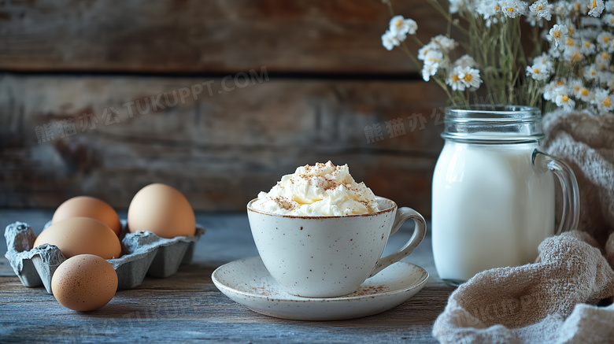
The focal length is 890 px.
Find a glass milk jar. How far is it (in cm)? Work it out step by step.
Position in the image: (495, 190)
Opposite edges: (468, 279), (512, 107)
Size in pixels = √((512 - 468)² + (279 - 107)²) = 178 px
True size ≈ 13.2 cm
Distance = focal length · true size / size in pixels = 890 · 13.2 / 178 = 66.0 cm
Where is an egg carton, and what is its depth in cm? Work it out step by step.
Position in the image: (127, 265)
Opposite edges: (5, 256), (193, 254)
Size in pixels = √((193 - 5)² + (256 - 254)²) = 188 px
True size ≈ 14.3 cm
Distance = focal length · true size / size in pixels = 890 · 14.3 / 188 = 67.7 cm
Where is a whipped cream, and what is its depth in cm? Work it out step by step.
Position in the image: (318, 193)
Opposite edges: (258, 194), (371, 191)
Size in pixels = √((371 - 258)² + (194 - 191)²) = 113 px
True size ≈ 7.9 cm
Distance = focal length · true size / size in pixels = 890 · 7.9 / 113 = 62.2 cm
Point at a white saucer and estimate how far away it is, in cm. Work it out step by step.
Position in the image: (293, 307)
Opposite edges: (217, 288), (417, 291)
Size in pixels = √((417 - 217)² + (291 - 288)²) = 200 px
True size ≈ 13.7 cm
Distance = focal length · true size / size in pixels = 890 · 13.7 / 200 = 61.0 cm
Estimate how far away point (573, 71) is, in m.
0.733
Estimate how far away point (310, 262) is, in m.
0.605
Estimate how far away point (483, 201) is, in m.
0.660
